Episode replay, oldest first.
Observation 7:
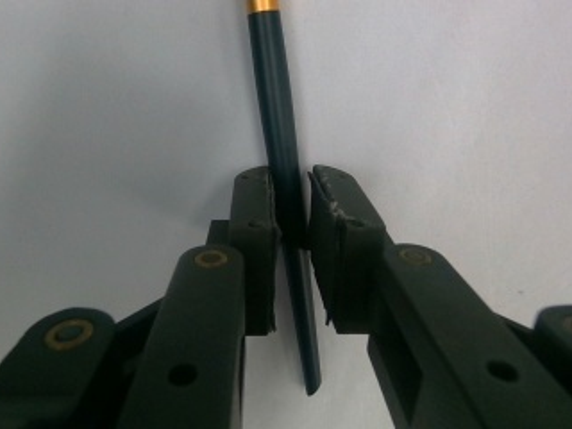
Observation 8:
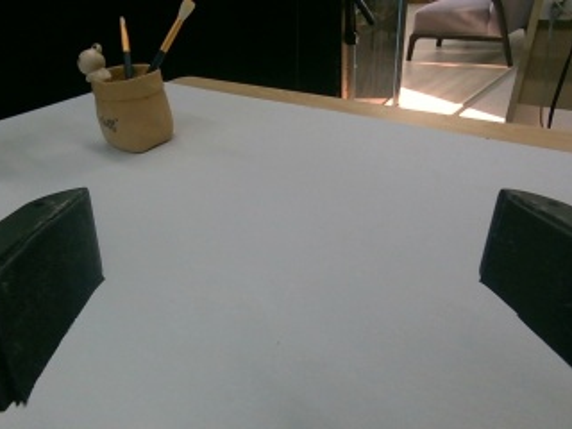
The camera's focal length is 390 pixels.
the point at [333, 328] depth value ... 0.195m
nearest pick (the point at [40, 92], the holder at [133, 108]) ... The holder at [133, 108]
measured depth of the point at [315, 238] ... 0.258m
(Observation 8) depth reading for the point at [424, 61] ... 3.252m
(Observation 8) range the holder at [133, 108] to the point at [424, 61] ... 3.355m
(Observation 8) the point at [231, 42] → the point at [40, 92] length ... 0.796m
